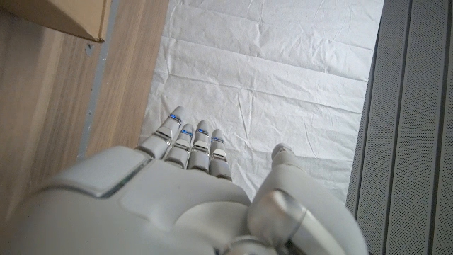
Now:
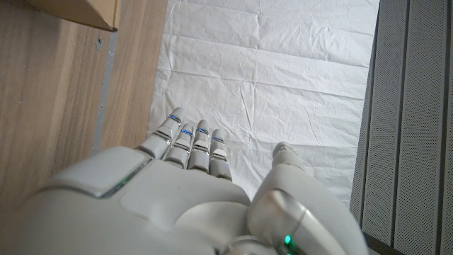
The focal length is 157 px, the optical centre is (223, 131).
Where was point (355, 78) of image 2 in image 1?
[354, 92]
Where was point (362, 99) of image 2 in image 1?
[359, 112]
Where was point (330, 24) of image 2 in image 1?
[331, 36]
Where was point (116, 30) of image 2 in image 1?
[102, 41]
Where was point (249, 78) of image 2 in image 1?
[247, 86]
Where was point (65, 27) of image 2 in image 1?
[49, 33]
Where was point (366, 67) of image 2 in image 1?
[365, 81]
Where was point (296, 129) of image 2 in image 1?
[292, 140]
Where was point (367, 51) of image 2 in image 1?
[366, 65]
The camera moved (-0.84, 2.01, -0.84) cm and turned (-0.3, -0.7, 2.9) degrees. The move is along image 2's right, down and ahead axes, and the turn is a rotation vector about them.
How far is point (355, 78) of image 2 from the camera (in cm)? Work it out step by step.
Same point in image 1: (354, 92)
Lens distortion: small, but non-square pixels can throw off triangulation
Estimated depth ≈ 64.5 cm
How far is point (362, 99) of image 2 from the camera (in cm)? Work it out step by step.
Same point in image 1: (359, 112)
Lens distortion: small
Corrected for the turn = (359, 112) rotated by (0.3, 0.7, -2.9) degrees = (361, 104)
Parallax in y = 104 − 99 = 5 px, too small to triangulate
Estimated depth ≈ 65.3 cm
